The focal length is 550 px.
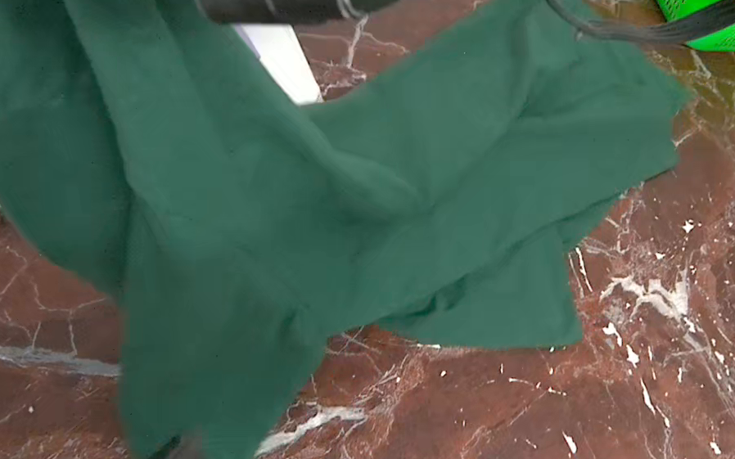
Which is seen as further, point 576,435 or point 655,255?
point 655,255

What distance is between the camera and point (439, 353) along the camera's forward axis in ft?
1.271

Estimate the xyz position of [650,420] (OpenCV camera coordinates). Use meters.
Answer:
(0.207, 0.129, 0.386)

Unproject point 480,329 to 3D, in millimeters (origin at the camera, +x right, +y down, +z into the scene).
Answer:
(84, 65, 395)

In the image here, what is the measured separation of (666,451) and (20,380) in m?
0.402

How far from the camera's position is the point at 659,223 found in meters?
0.459

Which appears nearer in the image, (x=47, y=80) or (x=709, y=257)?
(x=47, y=80)

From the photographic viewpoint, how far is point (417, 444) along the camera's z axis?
36.3 cm

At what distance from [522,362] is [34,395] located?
28.7cm

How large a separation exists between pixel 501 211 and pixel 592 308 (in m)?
0.102

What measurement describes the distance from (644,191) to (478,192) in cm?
17.7

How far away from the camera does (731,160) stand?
1.660 feet

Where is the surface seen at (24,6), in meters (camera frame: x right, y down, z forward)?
(-0.087, -0.056, 0.160)

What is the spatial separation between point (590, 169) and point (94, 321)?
0.368m

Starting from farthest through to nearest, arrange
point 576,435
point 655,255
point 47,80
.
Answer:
1. point 655,255
2. point 576,435
3. point 47,80

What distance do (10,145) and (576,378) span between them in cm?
35.2

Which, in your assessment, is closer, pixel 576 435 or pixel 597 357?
pixel 576 435

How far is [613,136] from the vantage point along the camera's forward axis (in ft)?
1.513

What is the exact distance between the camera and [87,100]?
0.180 m

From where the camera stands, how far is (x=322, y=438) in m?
0.359

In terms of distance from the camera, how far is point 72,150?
0.611 feet

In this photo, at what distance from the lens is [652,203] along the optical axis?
467 millimetres

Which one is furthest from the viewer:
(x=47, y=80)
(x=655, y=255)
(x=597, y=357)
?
(x=655, y=255)
